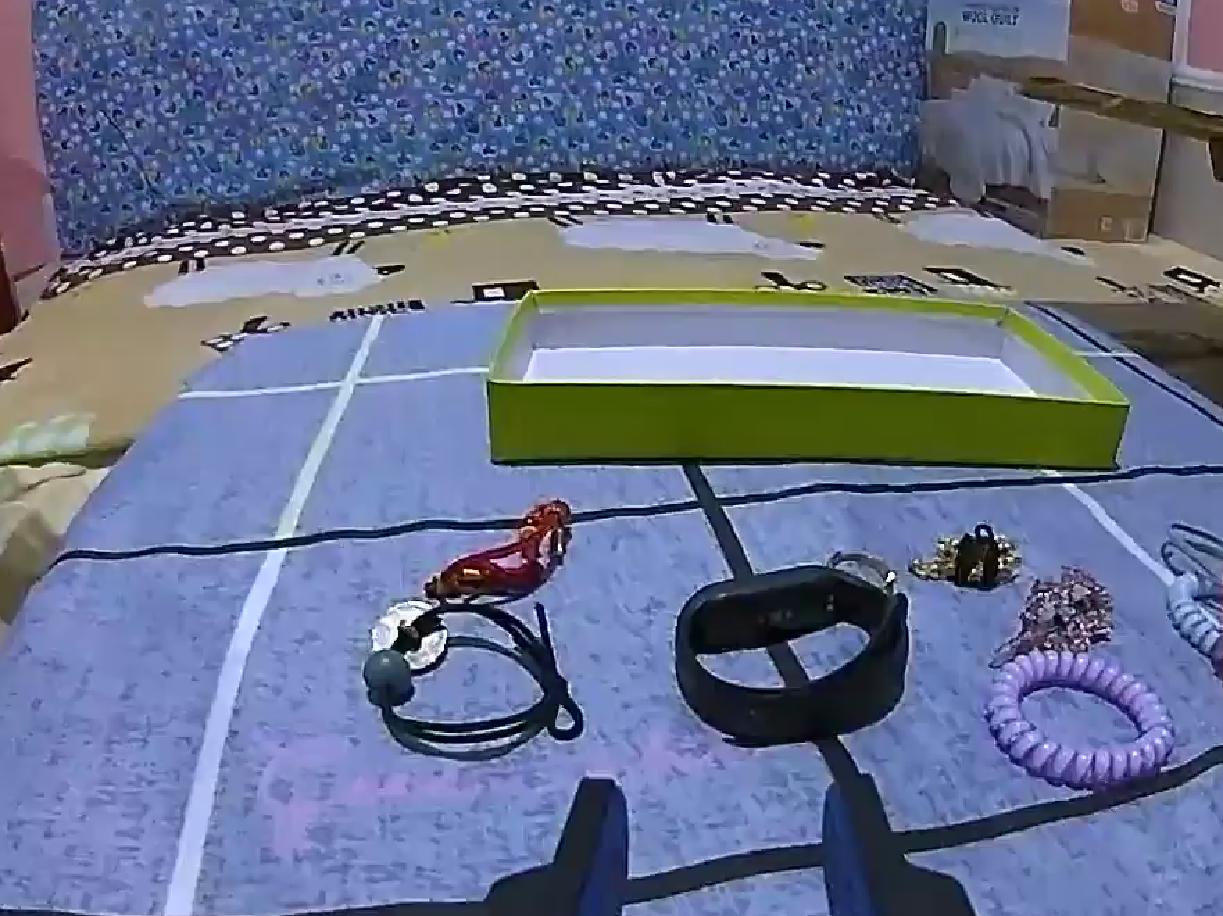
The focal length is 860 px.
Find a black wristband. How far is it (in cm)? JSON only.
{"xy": [768, 607], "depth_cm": 24.2}
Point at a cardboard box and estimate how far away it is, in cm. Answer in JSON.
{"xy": [1068, 174], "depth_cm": 126.6}
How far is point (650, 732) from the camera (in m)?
0.211
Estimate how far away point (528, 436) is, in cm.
33.1
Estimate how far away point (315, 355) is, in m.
0.451
